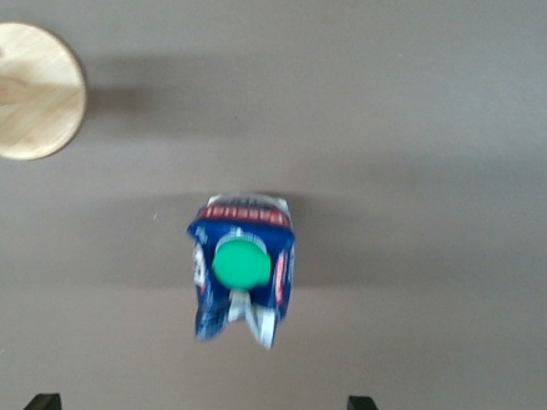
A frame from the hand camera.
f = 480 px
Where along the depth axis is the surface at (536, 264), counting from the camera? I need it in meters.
0.503 m

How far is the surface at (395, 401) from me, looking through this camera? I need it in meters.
0.518 m

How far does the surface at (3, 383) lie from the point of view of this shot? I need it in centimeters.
49.3 cm

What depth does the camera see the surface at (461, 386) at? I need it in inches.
20.4 in

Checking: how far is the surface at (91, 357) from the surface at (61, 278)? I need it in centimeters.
9.2 cm

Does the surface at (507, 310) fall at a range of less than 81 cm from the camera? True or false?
true

